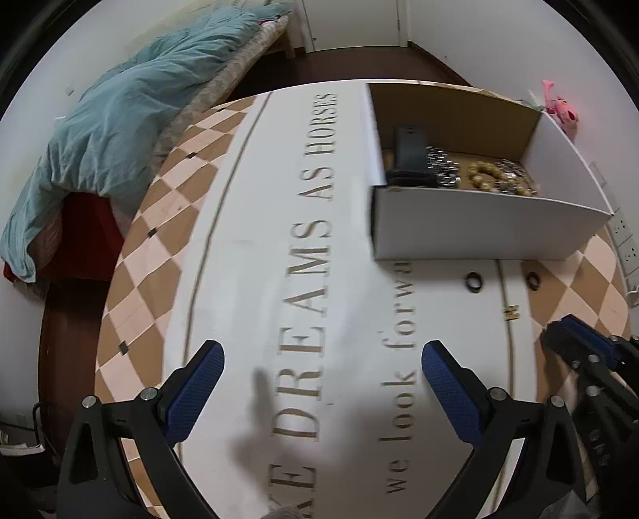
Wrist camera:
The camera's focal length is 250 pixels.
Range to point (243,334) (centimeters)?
About 15 cm.

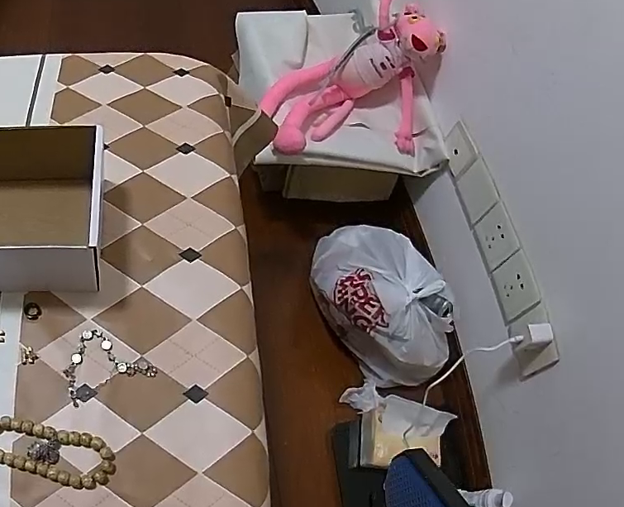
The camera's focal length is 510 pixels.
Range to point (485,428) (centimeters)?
About 84 cm.

